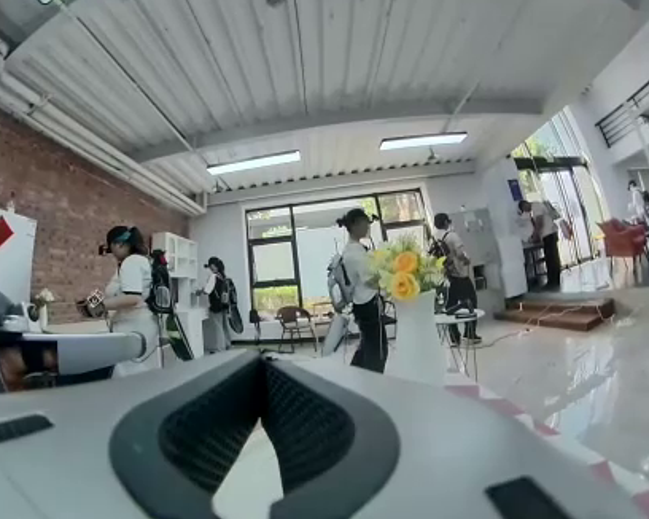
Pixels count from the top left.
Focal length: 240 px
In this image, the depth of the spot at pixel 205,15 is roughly 1.06m.
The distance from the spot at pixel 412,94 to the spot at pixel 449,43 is 0.76m.
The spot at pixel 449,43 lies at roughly 1.74m from the camera.
